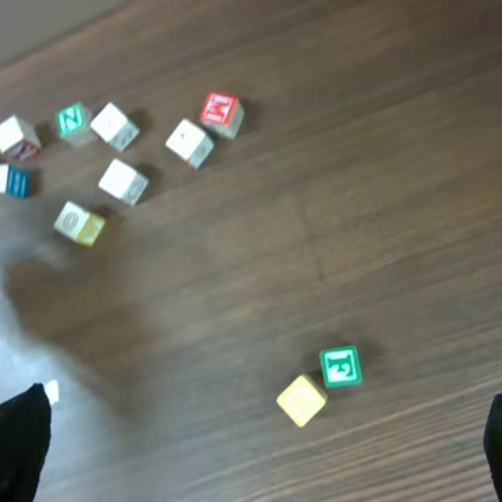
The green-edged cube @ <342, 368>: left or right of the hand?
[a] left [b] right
b
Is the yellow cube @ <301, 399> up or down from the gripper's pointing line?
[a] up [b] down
b
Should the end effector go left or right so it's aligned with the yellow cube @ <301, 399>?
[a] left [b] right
b
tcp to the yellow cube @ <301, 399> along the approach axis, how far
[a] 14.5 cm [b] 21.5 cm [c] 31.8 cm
b
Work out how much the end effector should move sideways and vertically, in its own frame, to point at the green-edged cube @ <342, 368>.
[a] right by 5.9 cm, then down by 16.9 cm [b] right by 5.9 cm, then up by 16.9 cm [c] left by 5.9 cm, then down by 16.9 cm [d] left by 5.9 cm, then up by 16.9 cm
a
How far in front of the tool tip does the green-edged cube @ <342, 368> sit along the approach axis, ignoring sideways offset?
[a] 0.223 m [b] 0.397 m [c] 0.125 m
a
